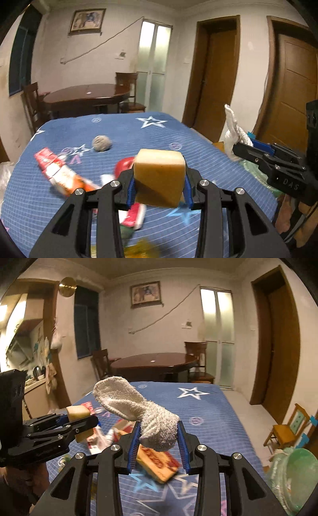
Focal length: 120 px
Input: What is the true 3D distance from the spot at pixel x=66, y=427 to the spot at pixel x=104, y=324?
Output: Estimated: 3.18 metres.
Input: Any idea how far the spot at pixel x=239, y=346 is from the spot at pixel x=239, y=424?
Output: Close to 2.74 metres.
Input: Find the distance between the spot at pixel x=131, y=374 and the camera.
Output: 1.34 metres.
